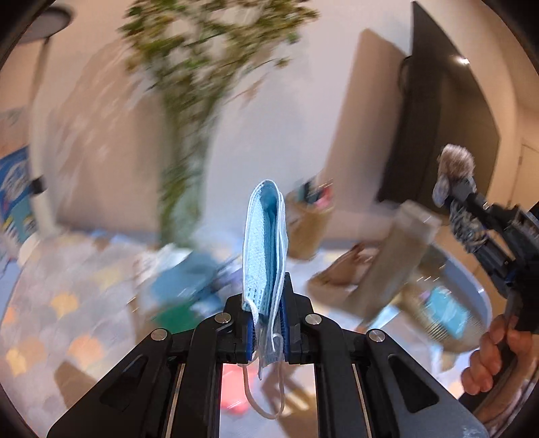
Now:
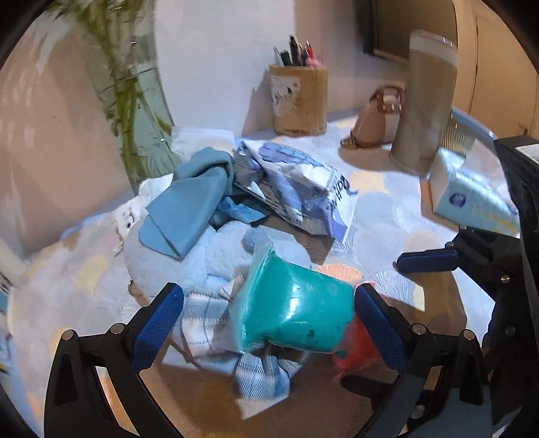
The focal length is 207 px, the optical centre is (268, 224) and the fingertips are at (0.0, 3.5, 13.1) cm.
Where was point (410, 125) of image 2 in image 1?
[372, 279]
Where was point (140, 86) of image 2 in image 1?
[190, 180]
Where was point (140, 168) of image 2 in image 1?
[169, 230]
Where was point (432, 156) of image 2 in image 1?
[380, 307]
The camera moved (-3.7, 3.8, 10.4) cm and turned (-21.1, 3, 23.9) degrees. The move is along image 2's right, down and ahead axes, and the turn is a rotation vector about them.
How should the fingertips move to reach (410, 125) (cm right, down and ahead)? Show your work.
Same point in image 1: (372, 279)
Lens distortion: too large to triangulate
Depth by eye ≈ 19.5 cm
Right of the camera ≈ 18.2 cm
Down from the camera ≈ -12.6 cm
Offset = (right, down, depth) - fingertips = (18.2, -12.6, 19.5) - (0.0, 3.5, 13.1) = (18.2, -16.1, 6.4) cm
Between the fingers? no
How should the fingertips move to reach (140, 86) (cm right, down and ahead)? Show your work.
Same point in image 1: (190, 180)
Lens distortion: too large to triangulate
Depth by eye ≈ 15.7 cm
Right of the camera ≈ -14.1 cm
Down from the camera ≈ -15.1 cm
Offset = (right, down, depth) - fingertips = (-14.1, -15.1, 15.7) - (0.0, 3.5, 13.1) = (-14.1, -18.6, 2.6) cm
Between the fingers? no
